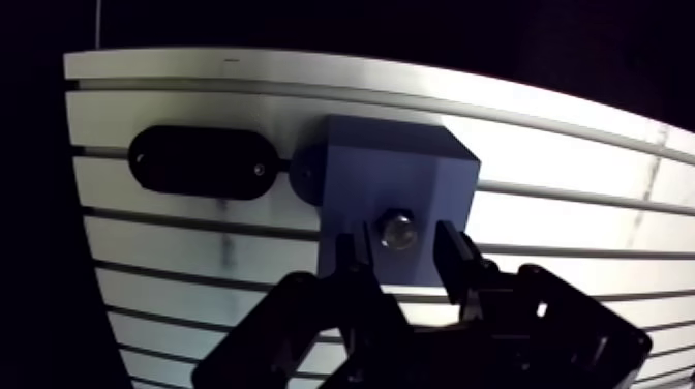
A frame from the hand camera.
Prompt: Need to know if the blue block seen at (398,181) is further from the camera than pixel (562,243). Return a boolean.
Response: False

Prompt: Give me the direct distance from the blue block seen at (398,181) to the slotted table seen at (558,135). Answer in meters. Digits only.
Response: 0.146

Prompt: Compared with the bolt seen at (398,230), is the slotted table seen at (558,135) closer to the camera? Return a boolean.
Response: False

